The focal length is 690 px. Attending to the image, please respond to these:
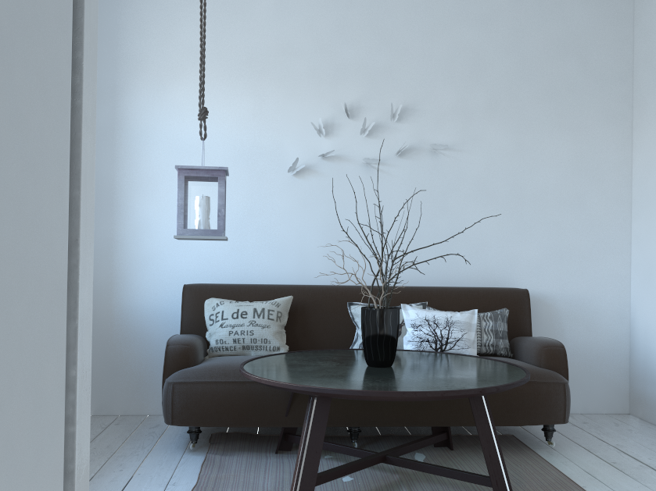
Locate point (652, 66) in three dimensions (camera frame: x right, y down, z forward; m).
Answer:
(2.06, -1.14, 4.37)

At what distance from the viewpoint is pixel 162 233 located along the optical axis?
4.39 m

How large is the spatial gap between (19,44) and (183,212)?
8.36 feet

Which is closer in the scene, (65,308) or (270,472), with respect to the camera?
(65,308)

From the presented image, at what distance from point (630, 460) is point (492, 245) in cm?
160

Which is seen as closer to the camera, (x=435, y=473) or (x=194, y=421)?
(x=435, y=473)

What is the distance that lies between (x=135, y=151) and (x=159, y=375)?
4.67 ft

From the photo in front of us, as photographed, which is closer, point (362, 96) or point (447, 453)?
point (447, 453)

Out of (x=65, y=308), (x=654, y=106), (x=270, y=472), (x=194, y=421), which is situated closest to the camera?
(x=65, y=308)

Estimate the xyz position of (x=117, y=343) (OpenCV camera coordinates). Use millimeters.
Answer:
(-1314, 616, 4354)

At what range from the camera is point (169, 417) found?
11.3 feet

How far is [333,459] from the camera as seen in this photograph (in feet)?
11.1

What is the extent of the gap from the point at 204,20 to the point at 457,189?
2.05 metres

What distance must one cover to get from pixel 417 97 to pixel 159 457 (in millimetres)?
2688

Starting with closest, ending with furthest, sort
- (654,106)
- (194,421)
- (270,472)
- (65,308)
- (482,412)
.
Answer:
1. (65,308)
2. (482,412)
3. (270,472)
4. (194,421)
5. (654,106)

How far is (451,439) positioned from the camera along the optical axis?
3.56m

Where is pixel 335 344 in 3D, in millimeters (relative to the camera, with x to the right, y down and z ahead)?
(47, 594, 4133)

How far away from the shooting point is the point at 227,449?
3521 mm

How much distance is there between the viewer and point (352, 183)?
4.48m

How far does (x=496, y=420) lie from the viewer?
3499mm

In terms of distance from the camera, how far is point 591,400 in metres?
4.54

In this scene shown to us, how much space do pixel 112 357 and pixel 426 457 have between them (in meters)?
2.08

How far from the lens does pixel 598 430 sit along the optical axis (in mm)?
4058
